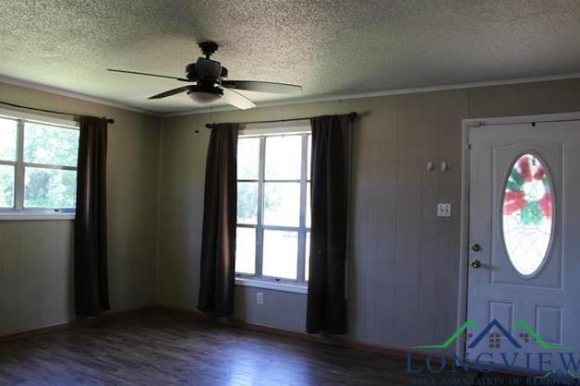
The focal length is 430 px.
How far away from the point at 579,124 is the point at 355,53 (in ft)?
6.33

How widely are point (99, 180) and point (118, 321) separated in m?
1.63

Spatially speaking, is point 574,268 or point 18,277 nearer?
point 574,268

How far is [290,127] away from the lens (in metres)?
4.72

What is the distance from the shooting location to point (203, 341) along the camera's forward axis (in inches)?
172

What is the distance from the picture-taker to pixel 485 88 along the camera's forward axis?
3.83 meters

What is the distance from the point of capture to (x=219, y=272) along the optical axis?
4.88 meters

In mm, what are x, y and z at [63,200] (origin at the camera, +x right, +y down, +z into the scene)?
(-2446, 85, 4682)

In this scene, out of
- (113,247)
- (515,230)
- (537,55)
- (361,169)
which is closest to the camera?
(537,55)

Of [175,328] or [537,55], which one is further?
[175,328]

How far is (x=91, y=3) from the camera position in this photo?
2.44 meters

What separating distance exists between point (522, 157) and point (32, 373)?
4.37 metres

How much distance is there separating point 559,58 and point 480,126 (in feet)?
2.72

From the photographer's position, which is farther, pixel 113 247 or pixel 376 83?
pixel 113 247

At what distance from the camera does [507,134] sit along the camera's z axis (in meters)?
3.73

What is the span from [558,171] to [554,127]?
0.36 metres

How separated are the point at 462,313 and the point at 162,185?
3863 millimetres

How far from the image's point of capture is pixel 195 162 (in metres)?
5.39

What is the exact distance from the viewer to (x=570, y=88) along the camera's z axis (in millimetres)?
3525

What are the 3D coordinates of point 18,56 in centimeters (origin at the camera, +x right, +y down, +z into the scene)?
(-216, -108, 345)

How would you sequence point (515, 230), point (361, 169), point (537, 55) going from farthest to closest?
point (361, 169)
point (515, 230)
point (537, 55)

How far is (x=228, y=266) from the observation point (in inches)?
193

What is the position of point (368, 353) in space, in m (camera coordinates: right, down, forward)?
(0.74, 1.52, 4.12)
